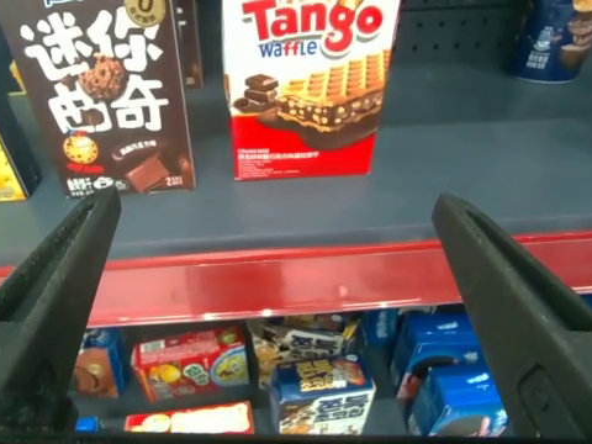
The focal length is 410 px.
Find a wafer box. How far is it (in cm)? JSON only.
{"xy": [312, 80], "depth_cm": 24.8}
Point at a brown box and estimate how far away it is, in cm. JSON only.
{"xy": [101, 93], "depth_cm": 23.4}
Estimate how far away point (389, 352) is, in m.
0.620
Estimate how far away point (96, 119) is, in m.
0.244
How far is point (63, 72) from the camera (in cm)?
22.6
